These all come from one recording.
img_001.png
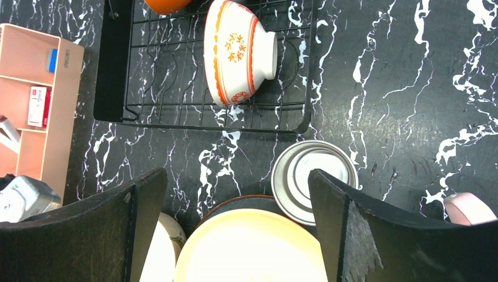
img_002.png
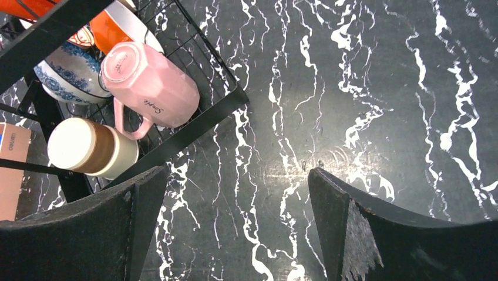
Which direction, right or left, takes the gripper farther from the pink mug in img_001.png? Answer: Left.
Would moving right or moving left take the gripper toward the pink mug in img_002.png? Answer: Left.
